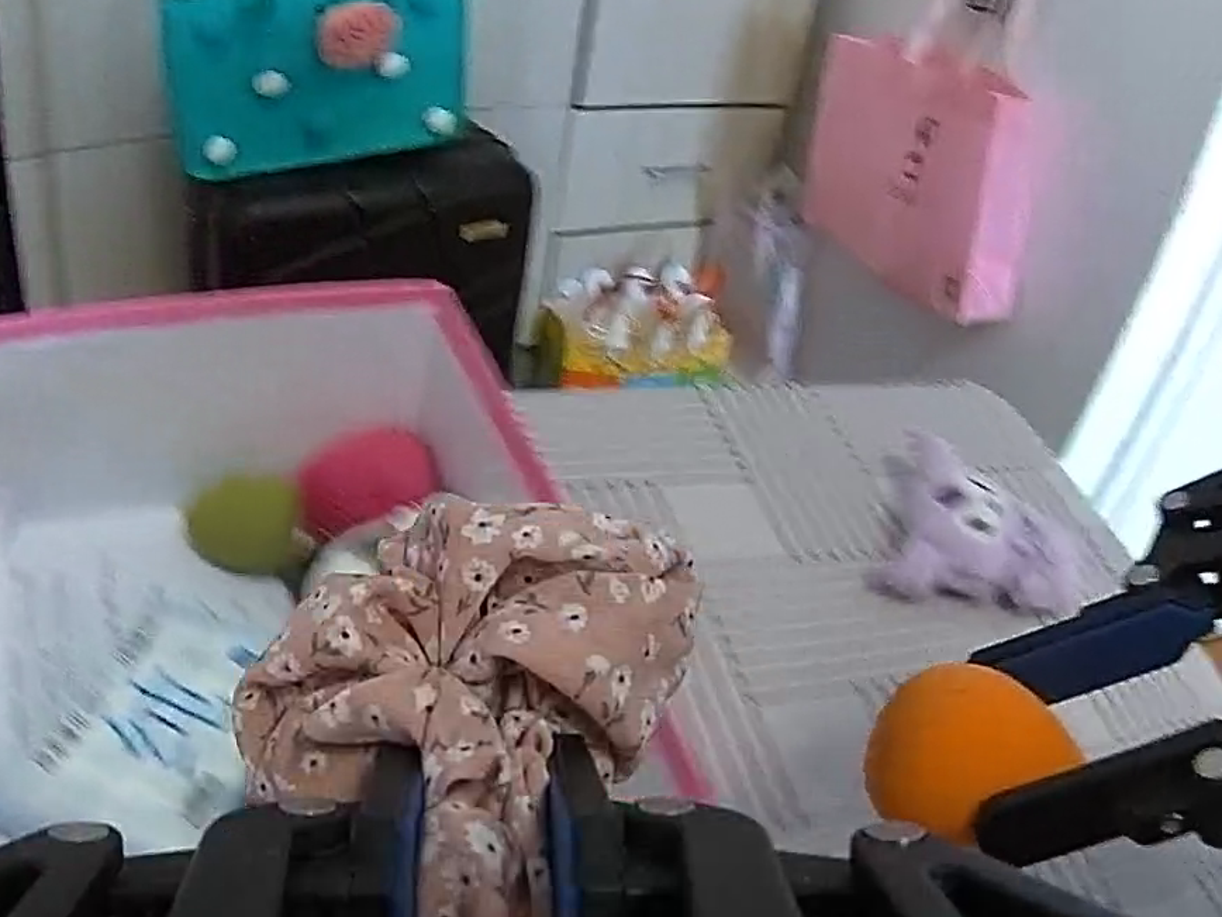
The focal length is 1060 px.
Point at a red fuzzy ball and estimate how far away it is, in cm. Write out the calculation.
Pixel: (365, 476)
Edge pixels: (302, 500), (430, 450)
Size in pixels = sqrt((430 - 302)^2 + (500 - 450)^2) = 137 px
Actual size ≈ 5.8 cm
Distance from the camera = focal length * actual size / size in pixels = 1060 * 5.8 / 137 = 44.9 cm
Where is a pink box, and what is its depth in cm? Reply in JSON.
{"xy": [66, 424], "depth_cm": 40.2}
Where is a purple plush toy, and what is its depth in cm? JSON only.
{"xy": [966, 540], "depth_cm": 45.9}
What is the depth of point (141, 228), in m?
1.145
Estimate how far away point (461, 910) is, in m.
0.131
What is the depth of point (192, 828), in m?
0.308
